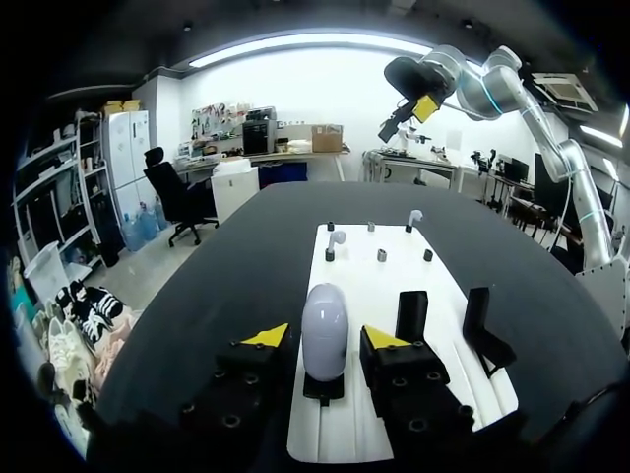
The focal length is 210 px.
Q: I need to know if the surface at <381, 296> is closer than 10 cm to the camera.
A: no
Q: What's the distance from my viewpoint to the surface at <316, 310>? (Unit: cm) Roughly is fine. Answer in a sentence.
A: From the lens, the surface at <316, 310> is about 9 cm away.
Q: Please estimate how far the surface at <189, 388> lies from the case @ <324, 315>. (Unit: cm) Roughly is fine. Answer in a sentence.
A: Measured point to point, the surface at <189, 388> and the case @ <324, 315> are 12 cm apart.
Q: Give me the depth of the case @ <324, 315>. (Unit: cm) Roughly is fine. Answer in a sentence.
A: Seen from the camera, the case @ <324, 315> lies at a depth of 9 cm.
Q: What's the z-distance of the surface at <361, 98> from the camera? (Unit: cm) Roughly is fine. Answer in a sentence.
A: Relative to the camera, the surface at <361, 98> sits at a depth of 238 cm.
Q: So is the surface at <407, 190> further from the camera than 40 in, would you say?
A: no
